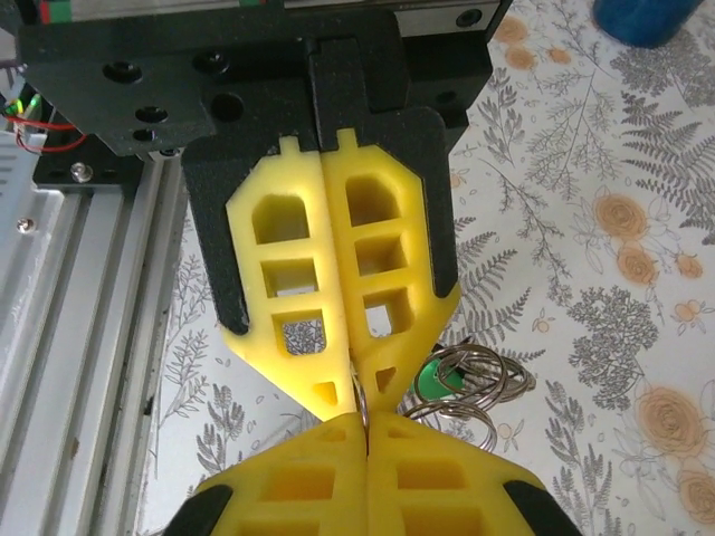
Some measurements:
the surface at <174, 251> camera depth (centimetres): 29.9
the surface at <158, 58> camera depth (centimetres): 8.0
the surface at <521, 199> camera depth (centimetres): 32.8
the surface at <380, 266> camera depth (centimetres): 10.2
